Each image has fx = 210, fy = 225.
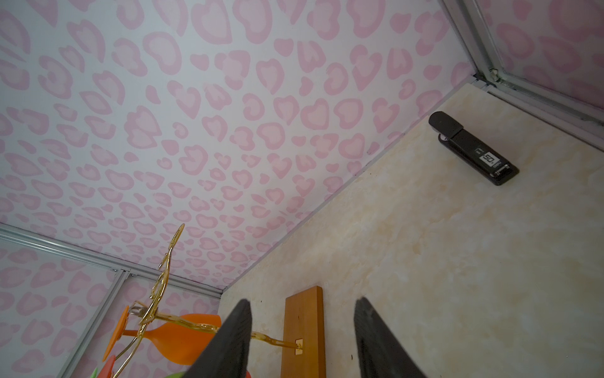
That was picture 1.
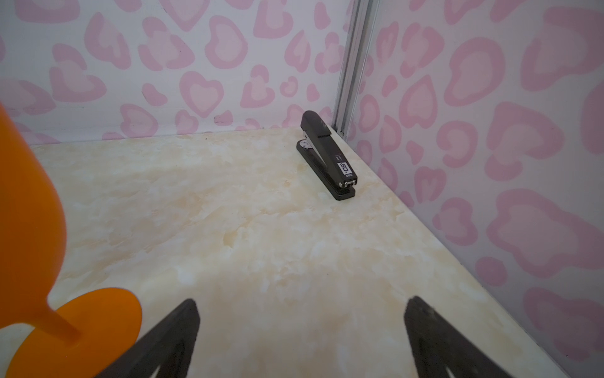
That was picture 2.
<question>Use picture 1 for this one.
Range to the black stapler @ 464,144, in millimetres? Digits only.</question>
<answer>337</answer>
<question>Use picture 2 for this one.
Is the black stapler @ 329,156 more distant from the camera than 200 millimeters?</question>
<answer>Yes.</answer>
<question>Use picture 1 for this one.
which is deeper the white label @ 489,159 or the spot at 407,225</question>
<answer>spot at 407,225</answer>
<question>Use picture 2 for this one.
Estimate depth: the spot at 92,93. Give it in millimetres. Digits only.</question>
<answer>337</answer>
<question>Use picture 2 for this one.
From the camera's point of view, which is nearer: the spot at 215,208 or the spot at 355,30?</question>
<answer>spot at 215,208</answer>
